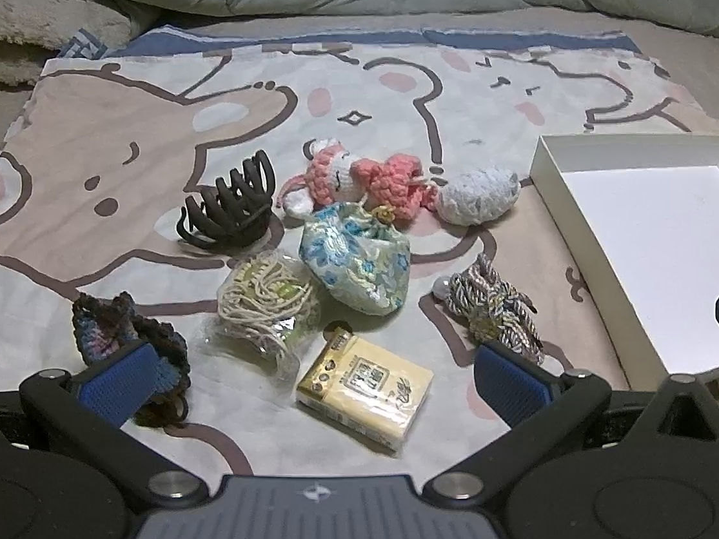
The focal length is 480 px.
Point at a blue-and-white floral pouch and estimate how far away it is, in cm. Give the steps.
Position in the image: (357, 254)
Edge pixels: (306, 223), (407, 291)
Apparent span = √((407 - 306)² + (291 - 223)²) = 122 px
True span ≈ 9.0 cm
Distance = focal length · true span / apparent span = 480 · 9.0 / 122 = 35.4 cm
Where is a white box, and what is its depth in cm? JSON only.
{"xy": [665, 222], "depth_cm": 40.4}
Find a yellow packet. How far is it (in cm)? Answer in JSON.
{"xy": [361, 385], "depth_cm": 29.1}
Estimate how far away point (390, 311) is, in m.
0.341
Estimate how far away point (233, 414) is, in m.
0.301
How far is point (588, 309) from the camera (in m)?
0.348
